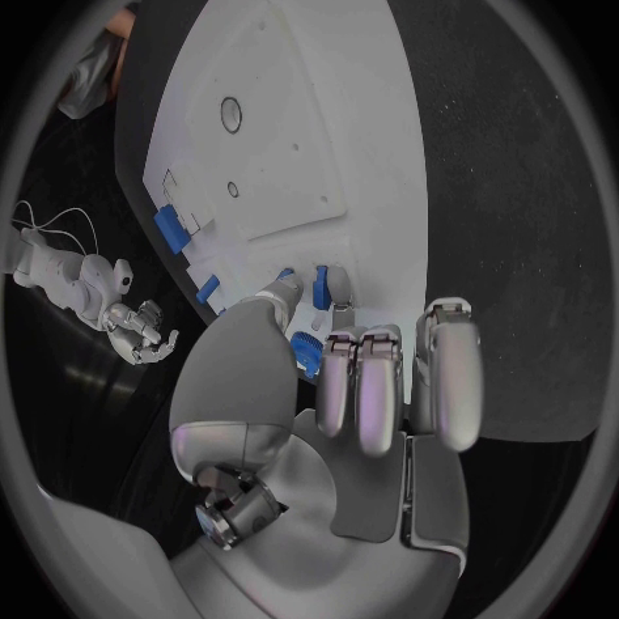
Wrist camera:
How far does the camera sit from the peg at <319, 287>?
132 millimetres
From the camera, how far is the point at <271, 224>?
134 millimetres
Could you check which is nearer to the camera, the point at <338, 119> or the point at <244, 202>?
The point at <338, 119>
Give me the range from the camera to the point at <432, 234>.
91 millimetres
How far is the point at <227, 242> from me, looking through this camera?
197 millimetres
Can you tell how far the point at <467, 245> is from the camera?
81 millimetres
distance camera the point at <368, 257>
120 millimetres
